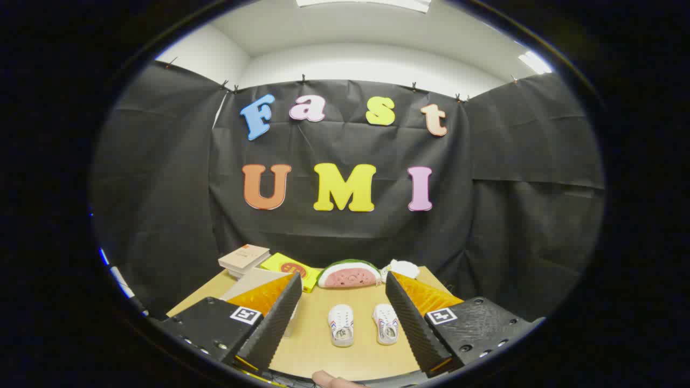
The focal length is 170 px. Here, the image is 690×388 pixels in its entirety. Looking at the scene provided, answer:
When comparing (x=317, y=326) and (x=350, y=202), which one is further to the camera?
(x=350, y=202)

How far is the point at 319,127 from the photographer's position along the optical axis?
37.57 inches

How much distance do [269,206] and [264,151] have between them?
1.299 feet

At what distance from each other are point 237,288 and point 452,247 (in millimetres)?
1208

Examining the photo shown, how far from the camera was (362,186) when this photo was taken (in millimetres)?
982

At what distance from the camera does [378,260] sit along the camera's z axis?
3.256 feet

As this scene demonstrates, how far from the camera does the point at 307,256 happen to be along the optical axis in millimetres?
966

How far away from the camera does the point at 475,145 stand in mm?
923

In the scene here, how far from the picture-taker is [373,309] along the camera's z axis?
516 millimetres

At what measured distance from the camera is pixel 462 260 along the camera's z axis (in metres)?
0.990

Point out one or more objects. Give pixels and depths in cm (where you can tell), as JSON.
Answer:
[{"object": "storage box", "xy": [254, 282], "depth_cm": 46.7}, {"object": "table", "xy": [318, 353]}]

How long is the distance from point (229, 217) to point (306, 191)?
0.557 meters

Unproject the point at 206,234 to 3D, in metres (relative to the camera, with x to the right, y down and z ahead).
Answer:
(-0.951, 0.275, 0.828)

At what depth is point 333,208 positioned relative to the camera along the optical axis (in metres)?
0.978

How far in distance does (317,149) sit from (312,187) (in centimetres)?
25.8

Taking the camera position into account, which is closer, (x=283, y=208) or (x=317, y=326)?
(x=317, y=326)

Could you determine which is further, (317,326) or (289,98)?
(289,98)

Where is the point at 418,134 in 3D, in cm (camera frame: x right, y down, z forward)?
(43.2, -46.8, 97.6)
